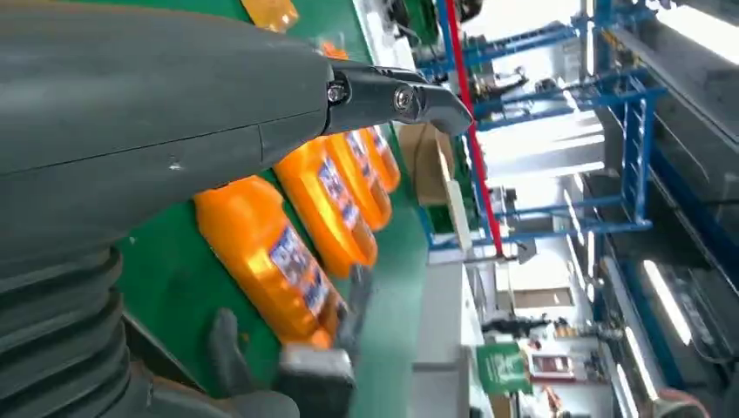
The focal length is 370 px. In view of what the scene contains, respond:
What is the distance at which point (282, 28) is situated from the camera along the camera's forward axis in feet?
1.729

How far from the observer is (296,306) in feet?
1.174

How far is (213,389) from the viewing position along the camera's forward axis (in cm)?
32.3

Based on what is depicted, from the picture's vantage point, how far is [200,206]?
0.320 metres

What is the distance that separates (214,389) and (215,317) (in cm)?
6.3

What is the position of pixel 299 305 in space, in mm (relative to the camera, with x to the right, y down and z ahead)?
(-73, 90, 359)

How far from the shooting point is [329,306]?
1.336ft

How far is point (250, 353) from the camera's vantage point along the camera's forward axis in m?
0.378

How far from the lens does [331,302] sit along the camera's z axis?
41.2 cm

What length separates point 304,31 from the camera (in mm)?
603

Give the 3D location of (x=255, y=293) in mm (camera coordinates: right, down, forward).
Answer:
(-112, 78, 350)

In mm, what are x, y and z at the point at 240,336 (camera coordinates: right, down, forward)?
(-134, 124, 369)

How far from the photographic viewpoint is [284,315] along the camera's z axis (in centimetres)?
35.9
